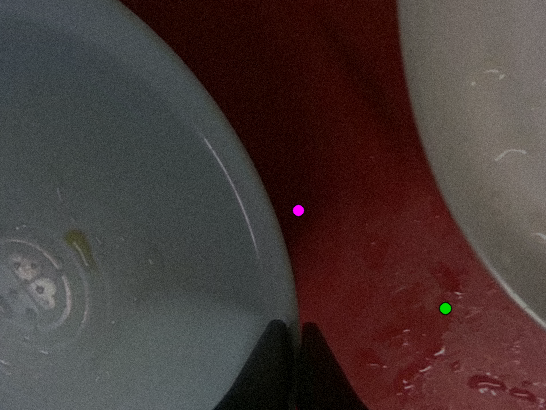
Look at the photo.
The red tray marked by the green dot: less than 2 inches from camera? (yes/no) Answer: no
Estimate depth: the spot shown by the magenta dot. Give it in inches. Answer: I'd say 4.0 inches.
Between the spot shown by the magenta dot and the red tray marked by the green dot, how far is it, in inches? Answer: Somewhere around 1.9 inches.
